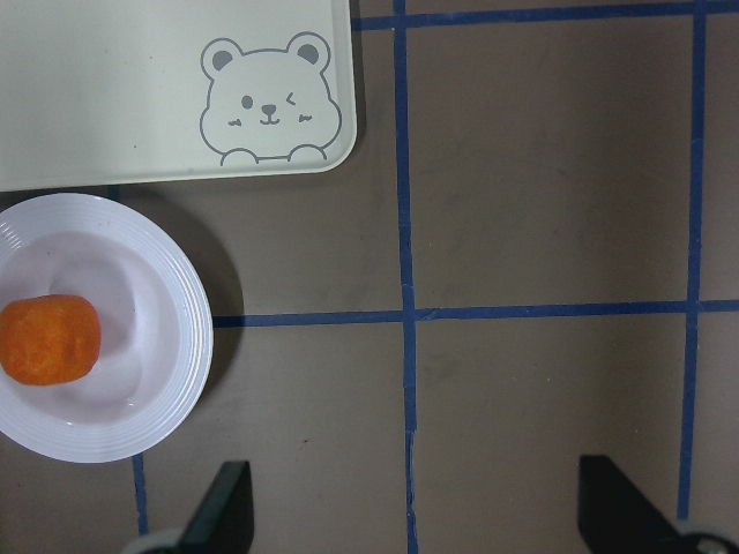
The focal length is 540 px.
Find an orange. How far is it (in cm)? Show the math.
Pixel: (50, 334)
Endpoints: (50, 296), (50, 383)
Size in the image = 383 - 296 = 87 px
Actual size ≈ 6.8 cm
Distance = focal length × actual size / size in the image = 540 × 6.8 / 87 = 42.2 cm
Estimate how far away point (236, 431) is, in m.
0.477
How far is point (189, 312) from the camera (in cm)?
43.5
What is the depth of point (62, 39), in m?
0.433
